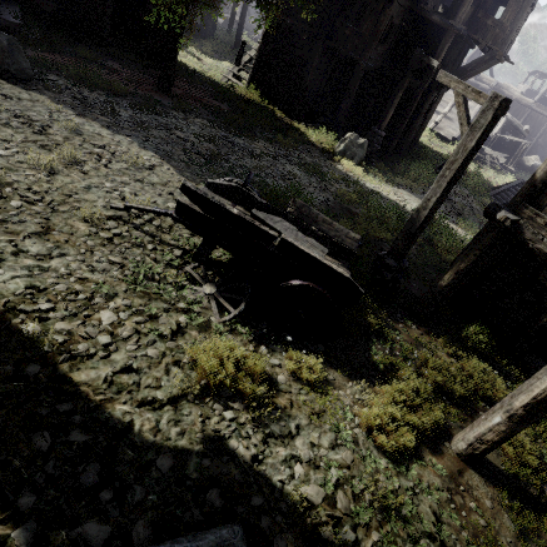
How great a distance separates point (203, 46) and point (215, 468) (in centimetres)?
3003

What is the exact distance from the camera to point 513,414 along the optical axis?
489 cm

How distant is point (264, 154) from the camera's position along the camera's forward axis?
1374 cm

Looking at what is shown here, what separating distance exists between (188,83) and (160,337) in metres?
15.8

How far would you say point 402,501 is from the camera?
423 centimetres

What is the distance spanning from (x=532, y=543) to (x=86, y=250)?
7.13 m

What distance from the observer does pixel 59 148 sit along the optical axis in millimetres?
8302

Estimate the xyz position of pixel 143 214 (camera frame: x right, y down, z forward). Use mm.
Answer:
(-2306, -1036, 7403)

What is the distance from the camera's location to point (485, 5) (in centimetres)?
1912

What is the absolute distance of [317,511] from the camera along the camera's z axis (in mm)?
3963

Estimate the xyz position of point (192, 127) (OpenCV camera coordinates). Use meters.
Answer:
(-2.53, -4.61, 13.07)

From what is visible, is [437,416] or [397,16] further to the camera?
[397,16]

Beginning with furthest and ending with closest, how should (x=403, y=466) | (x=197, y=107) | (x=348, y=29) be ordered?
1. (x=348, y=29)
2. (x=197, y=107)
3. (x=403, y=466)

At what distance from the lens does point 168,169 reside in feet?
31.4

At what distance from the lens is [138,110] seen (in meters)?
12.3

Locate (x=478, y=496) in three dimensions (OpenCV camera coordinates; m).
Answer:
(2.74, 2.97, 5.05)

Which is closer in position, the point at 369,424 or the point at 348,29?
the point at 369,424

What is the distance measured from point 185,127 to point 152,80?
4.62 meters

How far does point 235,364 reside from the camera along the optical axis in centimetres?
518

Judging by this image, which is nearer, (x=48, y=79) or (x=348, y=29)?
(x=48, y=79)

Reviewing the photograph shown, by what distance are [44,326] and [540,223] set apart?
7566 mm

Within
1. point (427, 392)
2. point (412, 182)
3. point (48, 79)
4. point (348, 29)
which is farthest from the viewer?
point (412, 182)

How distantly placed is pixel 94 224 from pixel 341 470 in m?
5.11
